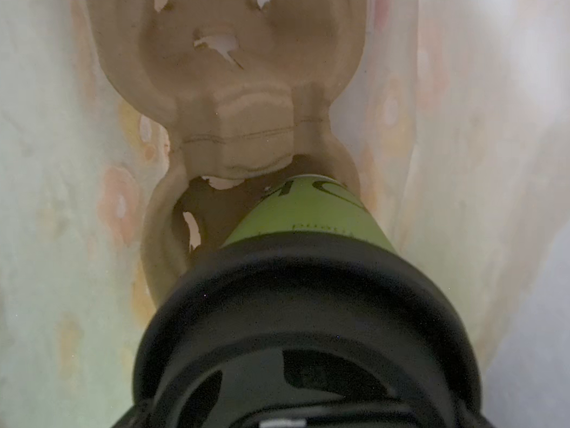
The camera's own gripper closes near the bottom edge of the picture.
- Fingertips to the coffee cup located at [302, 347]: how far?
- 36 millimeters away.
